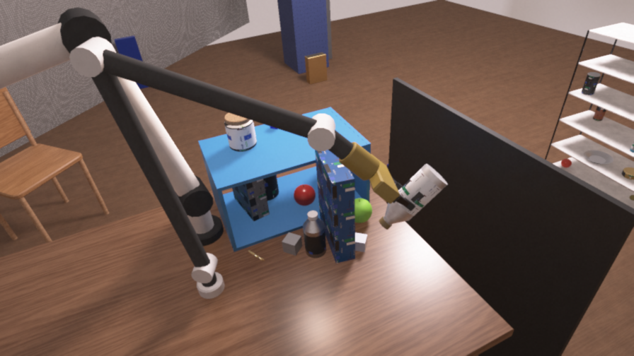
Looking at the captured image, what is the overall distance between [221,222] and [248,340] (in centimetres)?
43.8

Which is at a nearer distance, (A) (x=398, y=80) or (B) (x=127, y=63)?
(B) (x=127, y=63)

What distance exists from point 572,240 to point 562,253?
6.3 centimetres

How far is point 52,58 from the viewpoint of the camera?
83.7 centimetres

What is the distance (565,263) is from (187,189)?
1111 mm

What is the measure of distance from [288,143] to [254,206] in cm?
24.0

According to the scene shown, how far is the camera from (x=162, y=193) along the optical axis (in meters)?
0.91

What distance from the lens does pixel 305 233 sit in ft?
3.82

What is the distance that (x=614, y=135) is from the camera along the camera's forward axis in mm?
2316

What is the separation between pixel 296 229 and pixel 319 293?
0.27 m

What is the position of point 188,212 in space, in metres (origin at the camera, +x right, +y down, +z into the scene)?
(-0.386, 0.105, 1.190)

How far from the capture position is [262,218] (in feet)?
4.44

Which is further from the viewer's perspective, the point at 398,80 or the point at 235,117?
the point at 398,80

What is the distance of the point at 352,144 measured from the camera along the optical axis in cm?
83.7

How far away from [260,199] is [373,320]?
53.1 centimetres

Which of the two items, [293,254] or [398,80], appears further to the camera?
[398,80]

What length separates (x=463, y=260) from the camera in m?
1.57

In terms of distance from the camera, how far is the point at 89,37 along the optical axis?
84.2cm

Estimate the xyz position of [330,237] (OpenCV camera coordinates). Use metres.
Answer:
(0.040, 0.181, 1.201)

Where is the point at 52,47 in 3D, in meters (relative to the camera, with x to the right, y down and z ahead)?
(-0.554, -0.273, 0.827)

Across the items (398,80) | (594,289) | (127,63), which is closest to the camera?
(127,63)

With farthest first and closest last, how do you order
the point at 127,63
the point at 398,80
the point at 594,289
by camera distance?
the point at 398,80 > the point at 594,289 > the point at 127,63

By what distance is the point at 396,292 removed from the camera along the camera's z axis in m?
1.09
